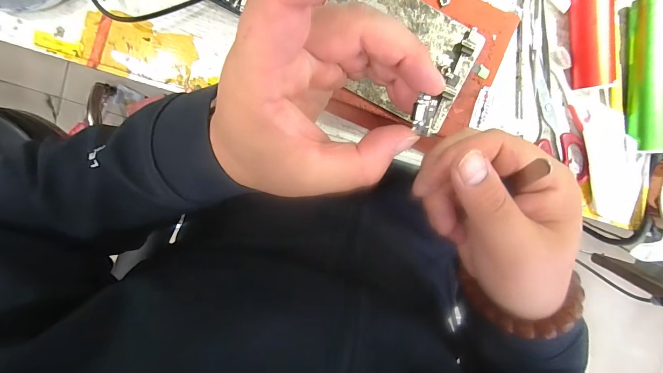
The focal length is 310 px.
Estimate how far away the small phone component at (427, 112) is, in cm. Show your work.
Edges: (432, 96), (417, 134)
Real size ~ 2.1 cm
Size in the image = sqrt((432 - 417)**2 + (134 - 96)**2) = 41 px
Distance = focal length * real size / size in the image = 310 * 2.1 / 41 = 15.9 cm
